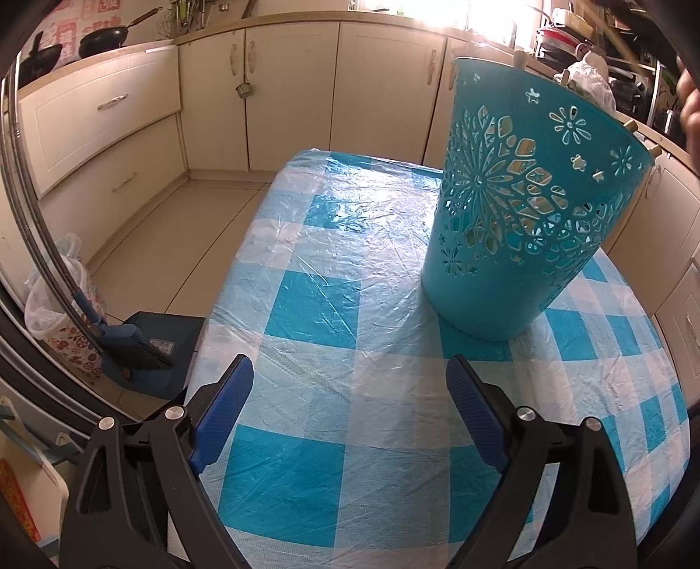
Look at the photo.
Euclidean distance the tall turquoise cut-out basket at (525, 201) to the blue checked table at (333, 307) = 5.1 in
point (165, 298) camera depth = 26.8 in
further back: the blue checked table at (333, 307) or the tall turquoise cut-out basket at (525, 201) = the blue checked table
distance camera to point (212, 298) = 27.5 in
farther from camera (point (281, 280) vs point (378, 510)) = point (281, 280)
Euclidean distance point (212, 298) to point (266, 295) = 24.4 in
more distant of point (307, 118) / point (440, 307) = point (307, 118)
